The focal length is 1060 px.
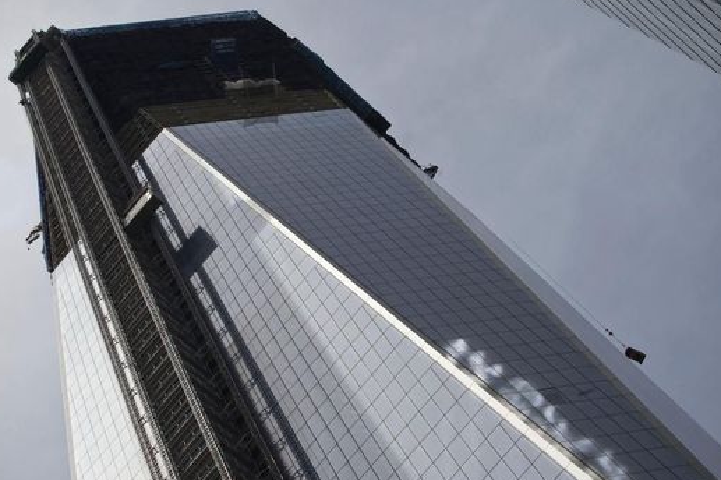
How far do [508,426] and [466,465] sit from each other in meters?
4.04

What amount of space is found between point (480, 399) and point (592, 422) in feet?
26.0

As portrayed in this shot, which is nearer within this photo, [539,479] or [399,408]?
[539,479]

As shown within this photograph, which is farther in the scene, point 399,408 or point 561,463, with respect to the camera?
point 399,408

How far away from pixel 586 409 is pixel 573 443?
6.16 metres

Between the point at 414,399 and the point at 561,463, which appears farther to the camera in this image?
the point at 414,399

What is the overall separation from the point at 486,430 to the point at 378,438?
10.6 meters

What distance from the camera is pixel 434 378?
3066 inches

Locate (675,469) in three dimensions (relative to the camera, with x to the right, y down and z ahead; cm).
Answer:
(2072, 1508, 6894)

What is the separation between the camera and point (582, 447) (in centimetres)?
6897

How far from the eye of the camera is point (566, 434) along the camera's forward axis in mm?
70259

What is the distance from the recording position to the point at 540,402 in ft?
243

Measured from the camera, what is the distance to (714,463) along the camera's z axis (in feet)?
243

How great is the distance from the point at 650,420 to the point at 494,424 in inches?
483

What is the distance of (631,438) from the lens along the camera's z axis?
7161cm

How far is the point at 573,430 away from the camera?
233 ft

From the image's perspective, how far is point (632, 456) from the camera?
68799 millimetres

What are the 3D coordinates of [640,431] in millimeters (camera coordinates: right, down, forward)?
(19518, 13346, 73151)

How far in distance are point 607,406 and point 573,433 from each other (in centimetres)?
683

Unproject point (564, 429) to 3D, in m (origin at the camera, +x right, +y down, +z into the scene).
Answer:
(13.75, 12.75, 71.08)

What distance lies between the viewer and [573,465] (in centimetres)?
6605
